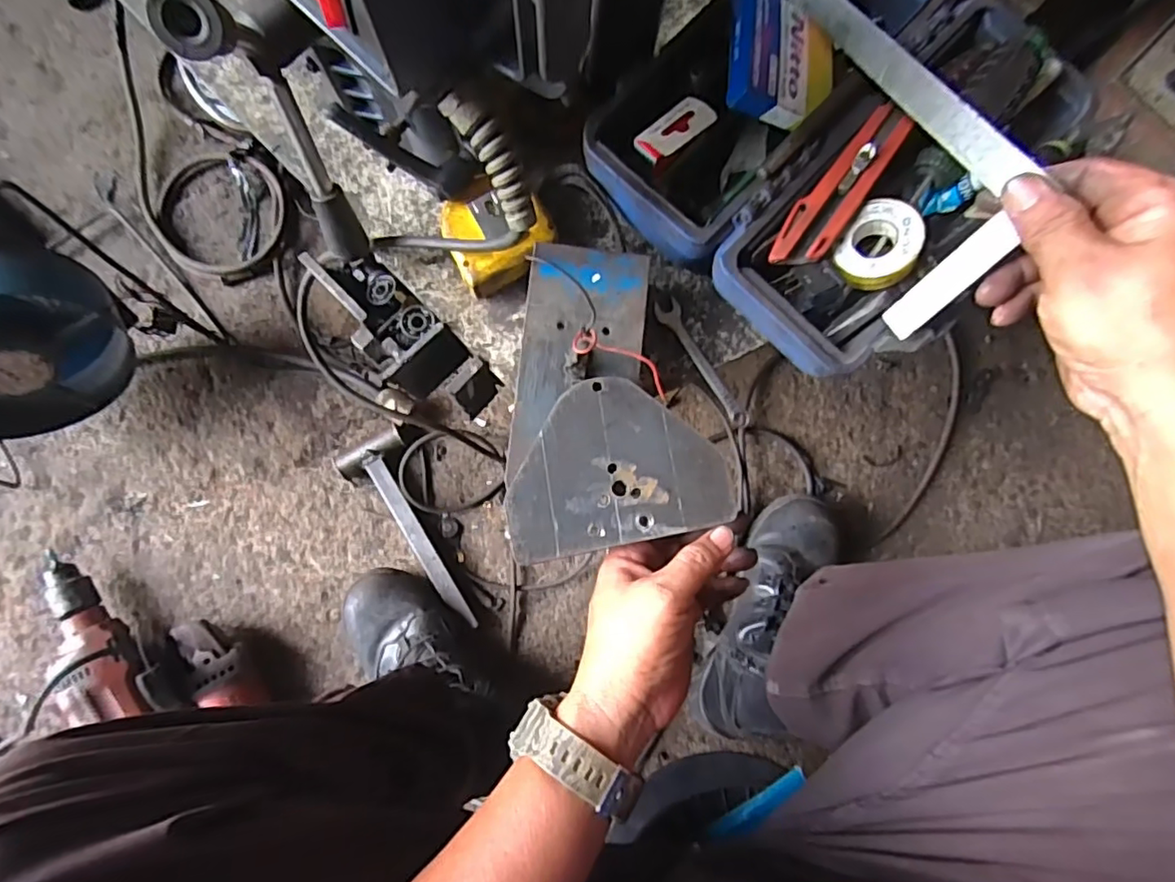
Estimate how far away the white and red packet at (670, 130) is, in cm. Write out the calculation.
Opposite edges: (641, 155), (707, 103)
Physical size parallel to the image plane: about 5.5 cm
Size in pixels = sqrt((707 - 641)^2 + (155 - 103)^2) = 84 px
Focal length: about 600 px
Depth = focal length * physical size / size in pixels = 600 * 5.5 / 84 = 39.3 cm
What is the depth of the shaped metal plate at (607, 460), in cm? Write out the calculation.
Opposite edges: (505, 508), (727, 462)
Physical size parallel to the image plane: about 14.3 cm
Size in pixels = sqrt((727 - 505)^2 + (508 - 462)^2) = 227 px
Depth = focal length * physical size / size in pixels = 600 * 14.3 / 227 = 37.8 cm
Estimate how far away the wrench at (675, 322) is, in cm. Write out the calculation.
Opposite edges: (658, 295), (739, 428)
Physical size parallel to the image plane: about 11.5 cm
Size in pixels = sqrt((739 - 658)^2 + (428 - 295)^2) = 156 px
Depth = focal length * physical size / size in pixels = 600 * 11.5 / 156 = 44.2 cm
